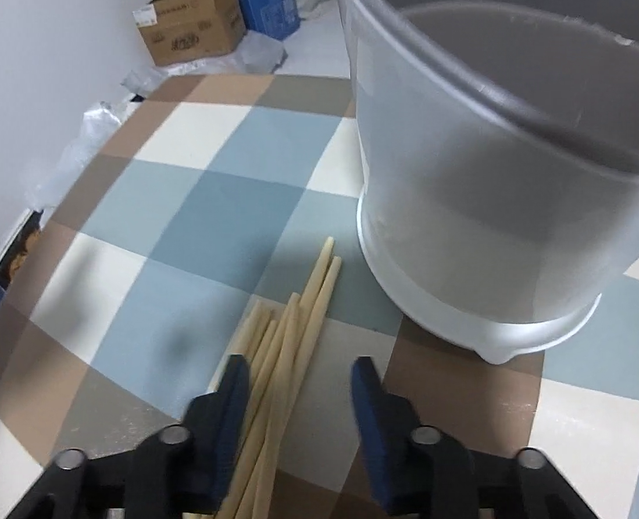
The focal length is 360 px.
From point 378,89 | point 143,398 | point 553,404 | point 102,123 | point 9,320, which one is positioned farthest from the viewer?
point 102,123

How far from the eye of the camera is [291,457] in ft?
0.38

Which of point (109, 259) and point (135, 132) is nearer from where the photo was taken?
point (109, 259)

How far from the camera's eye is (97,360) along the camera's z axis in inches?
5.57

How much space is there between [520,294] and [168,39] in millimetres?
1081

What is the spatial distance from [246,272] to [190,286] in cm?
2.7

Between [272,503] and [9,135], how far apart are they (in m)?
0.98

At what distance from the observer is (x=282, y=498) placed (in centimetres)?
10.7

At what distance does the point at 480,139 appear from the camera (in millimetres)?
51

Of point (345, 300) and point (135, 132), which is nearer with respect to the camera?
point (345, 300)

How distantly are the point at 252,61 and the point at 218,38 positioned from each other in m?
0.12

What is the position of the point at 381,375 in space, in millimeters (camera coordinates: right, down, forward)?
(23, 43, 128)

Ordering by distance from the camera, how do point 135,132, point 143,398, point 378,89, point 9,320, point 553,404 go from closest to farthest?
point 378,89
point 553,404
point 143,398
point 9,320
point 135,132

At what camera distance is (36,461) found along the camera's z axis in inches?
4.50

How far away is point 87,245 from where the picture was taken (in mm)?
179

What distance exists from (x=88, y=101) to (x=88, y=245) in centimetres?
90.3

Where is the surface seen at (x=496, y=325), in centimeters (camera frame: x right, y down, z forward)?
(5.8, 2.1, 10.5)

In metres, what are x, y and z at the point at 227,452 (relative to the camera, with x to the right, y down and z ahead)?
(-0.022, 0.047, 0.076)

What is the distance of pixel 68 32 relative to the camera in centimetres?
62.7

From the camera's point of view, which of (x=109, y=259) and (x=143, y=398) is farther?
(x=109, y=259)

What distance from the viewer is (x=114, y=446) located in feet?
0.39

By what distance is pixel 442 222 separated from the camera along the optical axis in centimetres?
7.7
